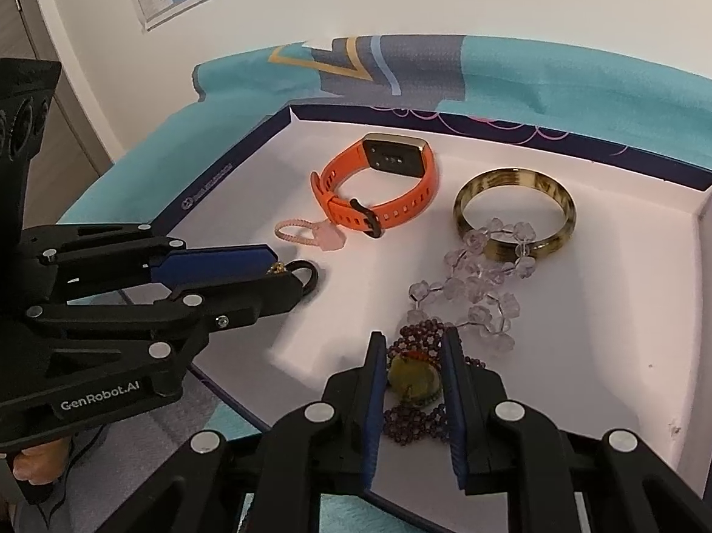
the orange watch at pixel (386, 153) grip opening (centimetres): 6.6
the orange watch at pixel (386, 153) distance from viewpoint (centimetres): 21.3
